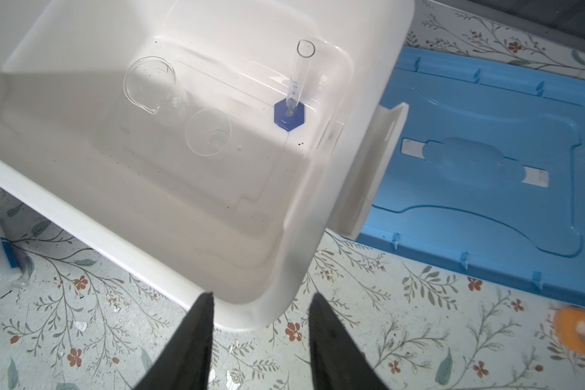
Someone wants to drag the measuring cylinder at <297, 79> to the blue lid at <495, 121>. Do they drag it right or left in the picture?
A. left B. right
B
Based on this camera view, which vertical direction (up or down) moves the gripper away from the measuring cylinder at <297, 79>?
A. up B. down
B
